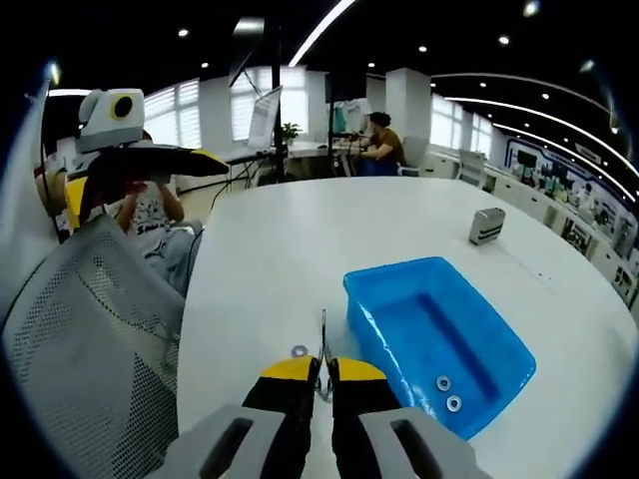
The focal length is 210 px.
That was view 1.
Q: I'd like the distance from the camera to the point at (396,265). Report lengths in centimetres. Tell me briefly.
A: Roughly 20 cm.
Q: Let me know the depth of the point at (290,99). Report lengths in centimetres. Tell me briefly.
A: It's about 329 cm away.
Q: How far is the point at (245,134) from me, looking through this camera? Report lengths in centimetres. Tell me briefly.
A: 340 cm.
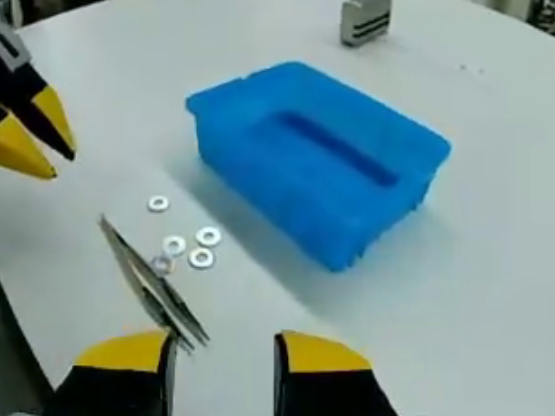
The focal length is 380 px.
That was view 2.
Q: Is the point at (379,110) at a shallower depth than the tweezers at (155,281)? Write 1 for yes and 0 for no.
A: 0
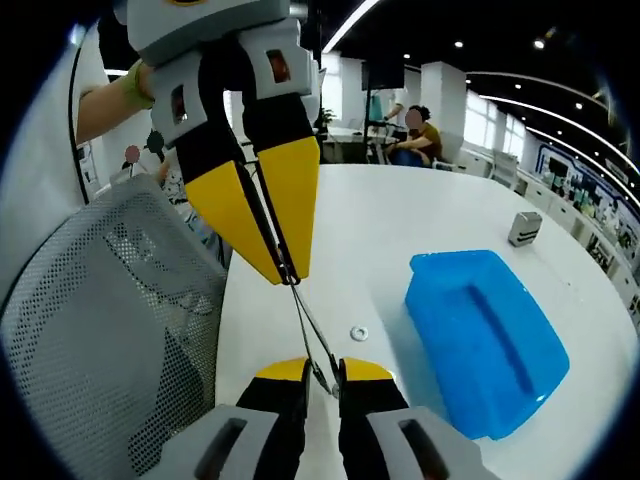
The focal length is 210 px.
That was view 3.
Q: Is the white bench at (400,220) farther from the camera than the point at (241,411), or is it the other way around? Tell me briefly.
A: The white bench at (400,220) is the more distant one.
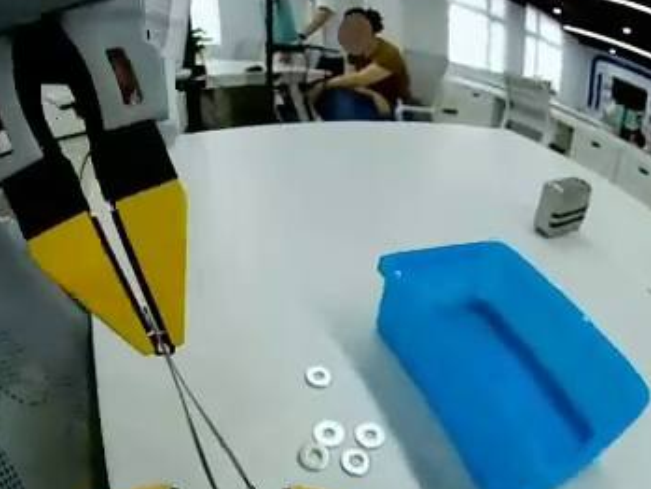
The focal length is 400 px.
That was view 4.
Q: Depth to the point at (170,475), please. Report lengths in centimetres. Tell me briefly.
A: The camera is 15 cm from the point at (170,475).
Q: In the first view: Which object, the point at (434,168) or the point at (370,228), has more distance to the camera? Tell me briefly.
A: The point at (434,168) is more distant.
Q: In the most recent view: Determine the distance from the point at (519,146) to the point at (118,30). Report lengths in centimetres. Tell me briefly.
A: 102 cm or so.
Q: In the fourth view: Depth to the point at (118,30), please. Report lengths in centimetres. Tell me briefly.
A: It's 10 cm away.
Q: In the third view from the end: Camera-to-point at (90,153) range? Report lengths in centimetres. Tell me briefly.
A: Maybe 30 cm.
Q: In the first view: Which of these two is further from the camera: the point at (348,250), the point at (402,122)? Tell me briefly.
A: The point at (402,122) is the more distant one.
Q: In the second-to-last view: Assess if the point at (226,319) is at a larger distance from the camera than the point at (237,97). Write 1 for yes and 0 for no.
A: 0
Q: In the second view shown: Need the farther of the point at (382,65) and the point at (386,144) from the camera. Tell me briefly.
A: The farther one is the point at (382,65).
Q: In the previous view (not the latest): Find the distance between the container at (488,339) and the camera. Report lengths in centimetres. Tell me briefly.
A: About 15 cm from the camera.
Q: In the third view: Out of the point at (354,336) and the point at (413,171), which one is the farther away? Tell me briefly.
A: The point at (413,171) is more distant.
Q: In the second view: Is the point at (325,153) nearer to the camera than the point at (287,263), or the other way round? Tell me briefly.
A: The point at (287,263) is in front.
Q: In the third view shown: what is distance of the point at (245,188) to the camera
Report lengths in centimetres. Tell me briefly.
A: Approximately 6 cm.
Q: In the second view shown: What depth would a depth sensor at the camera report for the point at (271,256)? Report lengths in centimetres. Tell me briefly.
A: Looks like 24 cm.
